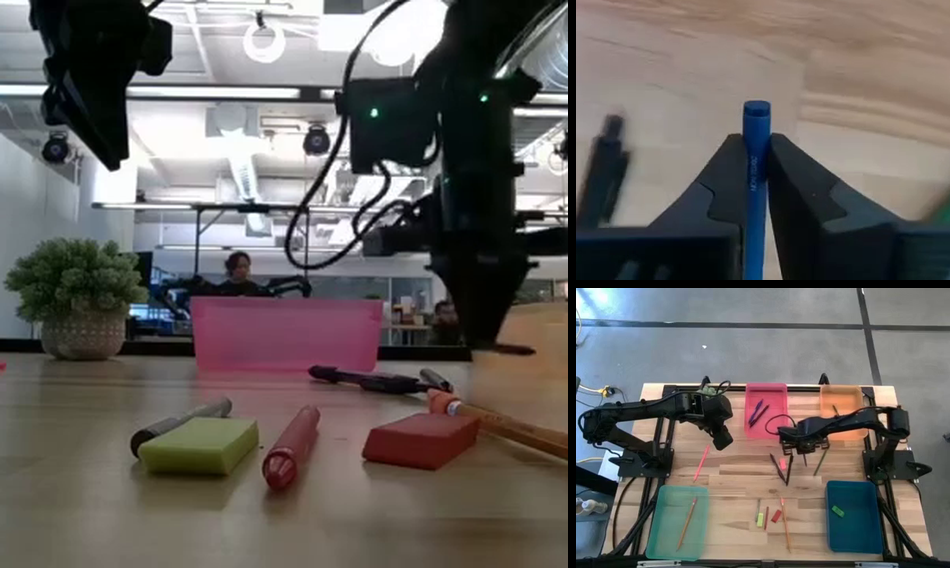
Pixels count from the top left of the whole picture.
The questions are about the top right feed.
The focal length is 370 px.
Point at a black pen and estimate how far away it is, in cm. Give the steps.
Location: (599, 171)
Opposite edges: (587, 169), (623, 179)
Size in pixels = sqrt((623 - 587)^2 + (179 - 169)^2) = 37 px
Real size ≈ 1.3 cm
Depth = focal length * real size / size in pixels = 370 * 1.3 / 37 = 13.0 cm
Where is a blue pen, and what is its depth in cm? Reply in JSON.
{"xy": [754, 126], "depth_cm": 10.2}
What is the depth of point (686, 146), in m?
0.134
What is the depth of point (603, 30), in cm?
12.2
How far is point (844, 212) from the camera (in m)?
0.064
